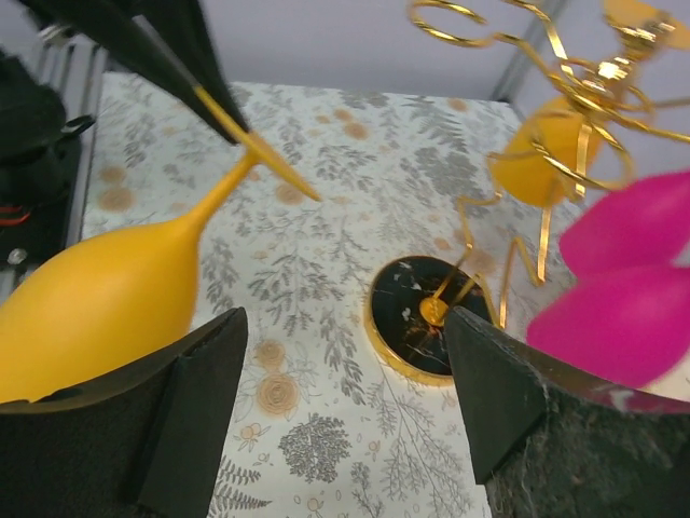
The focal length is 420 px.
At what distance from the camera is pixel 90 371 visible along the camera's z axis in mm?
172

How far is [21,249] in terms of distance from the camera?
408 millimetres

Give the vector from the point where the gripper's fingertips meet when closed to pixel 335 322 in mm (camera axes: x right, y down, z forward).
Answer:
(-13, 44, 303)

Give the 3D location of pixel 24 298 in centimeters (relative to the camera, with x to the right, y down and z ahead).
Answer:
(-14.0, 1.5, 17.9)

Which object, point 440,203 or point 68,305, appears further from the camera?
point 440,203

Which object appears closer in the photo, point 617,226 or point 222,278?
point 617,226

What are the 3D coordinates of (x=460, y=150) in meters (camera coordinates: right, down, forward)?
(0.184, -0.186, 0.693)

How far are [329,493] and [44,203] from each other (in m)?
0.405

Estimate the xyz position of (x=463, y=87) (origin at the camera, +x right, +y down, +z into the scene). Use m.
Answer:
(0.229, -0.352, 0.841)

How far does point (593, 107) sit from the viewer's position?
0.807ft

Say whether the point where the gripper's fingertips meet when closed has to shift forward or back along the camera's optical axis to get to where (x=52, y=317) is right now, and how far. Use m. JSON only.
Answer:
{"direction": "forward", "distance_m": 0.022}

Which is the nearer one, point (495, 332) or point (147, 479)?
point (147, 479)

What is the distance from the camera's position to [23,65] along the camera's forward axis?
1.166 ft

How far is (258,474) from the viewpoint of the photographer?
0.351 meters

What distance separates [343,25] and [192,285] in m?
0.630

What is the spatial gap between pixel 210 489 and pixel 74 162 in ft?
1.640

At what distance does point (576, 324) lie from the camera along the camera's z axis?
0.280 meters

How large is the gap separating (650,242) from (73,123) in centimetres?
60.4

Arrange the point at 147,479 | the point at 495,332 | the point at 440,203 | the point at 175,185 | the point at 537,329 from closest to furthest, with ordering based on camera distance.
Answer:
the point at 147,479
the point at 495,332
the point at 537,329
the point at 175,185
the point at 440,203

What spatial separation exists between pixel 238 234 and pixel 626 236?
384mm

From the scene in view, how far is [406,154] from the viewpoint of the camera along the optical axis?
2.137 ft

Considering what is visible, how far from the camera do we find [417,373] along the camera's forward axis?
1.385ft

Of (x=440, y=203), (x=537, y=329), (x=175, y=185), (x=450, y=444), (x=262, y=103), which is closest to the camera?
(x=537, y=329)

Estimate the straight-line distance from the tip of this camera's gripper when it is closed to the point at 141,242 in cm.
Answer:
10.9

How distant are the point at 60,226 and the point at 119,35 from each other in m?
0.352

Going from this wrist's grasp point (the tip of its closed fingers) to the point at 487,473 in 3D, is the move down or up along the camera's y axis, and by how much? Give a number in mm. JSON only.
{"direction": "down", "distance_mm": 35}

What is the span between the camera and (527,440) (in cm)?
8.4
